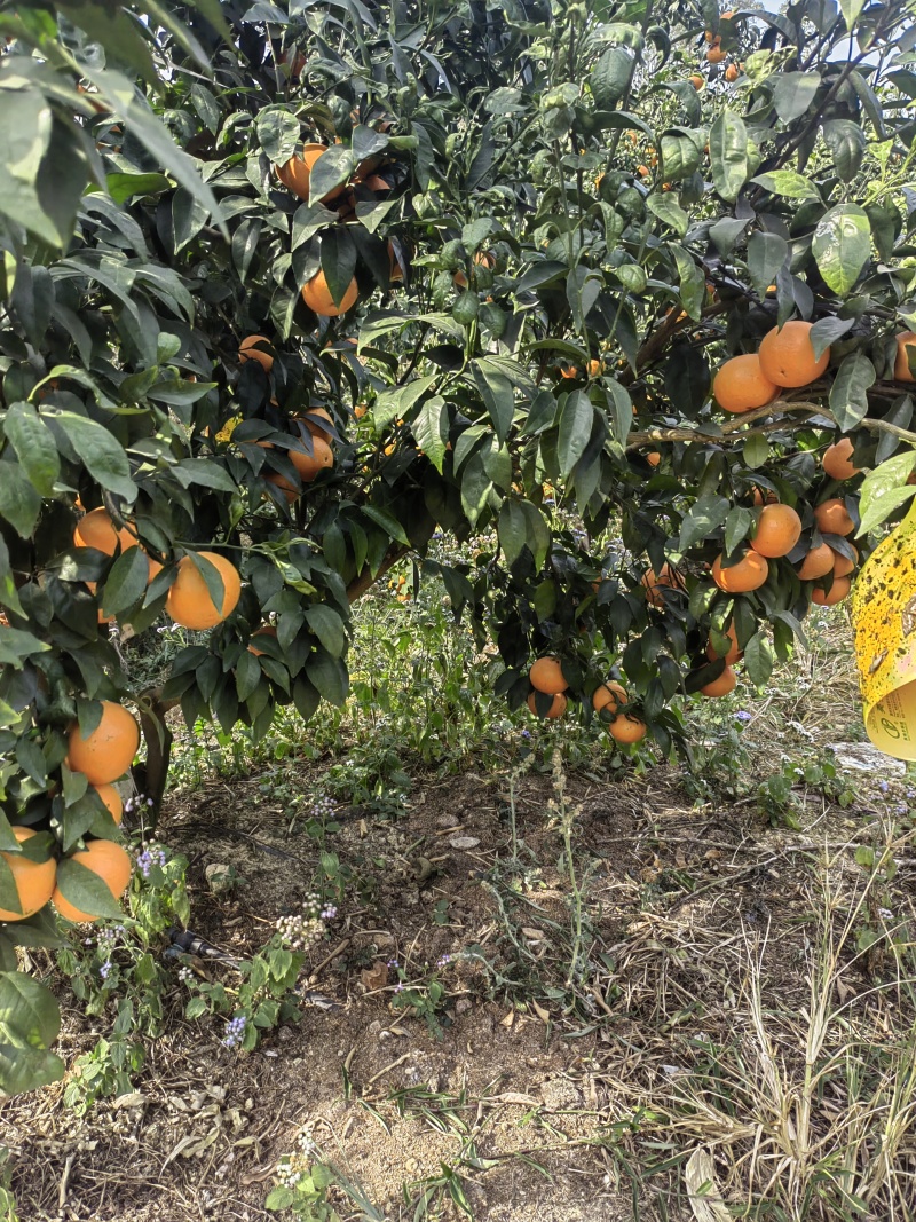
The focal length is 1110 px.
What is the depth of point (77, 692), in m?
1.00
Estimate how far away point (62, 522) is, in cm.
103.1
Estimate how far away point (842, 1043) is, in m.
1.49
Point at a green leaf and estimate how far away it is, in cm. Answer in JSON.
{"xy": [150, 133], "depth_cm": 50.9}
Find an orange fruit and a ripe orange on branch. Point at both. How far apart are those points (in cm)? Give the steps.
Orange fruit: at (105, 870), depth ≈ 99.5 cm
Ripe orange on branch: at (104, 746), depth ≈ 100.2 cm
Offset in the image plane ≈ 11.1 cm
Depth offset = 100.2 − 99.5 = 0.7 cm
Straight-line distance = √(offset in the image plane² + depth offset²) = √(11.1² + 0.7²) = 11.1 cm
